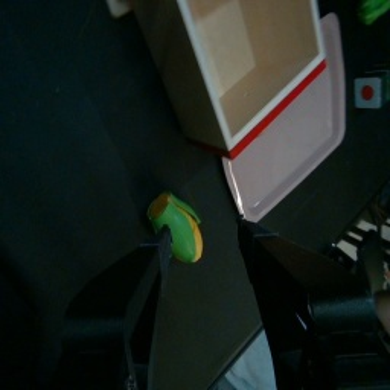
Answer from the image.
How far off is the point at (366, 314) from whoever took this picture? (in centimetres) 7 cm
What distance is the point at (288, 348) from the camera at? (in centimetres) 10 cm
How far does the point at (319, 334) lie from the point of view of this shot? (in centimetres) 7 cm
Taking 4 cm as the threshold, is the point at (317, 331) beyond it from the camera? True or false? true
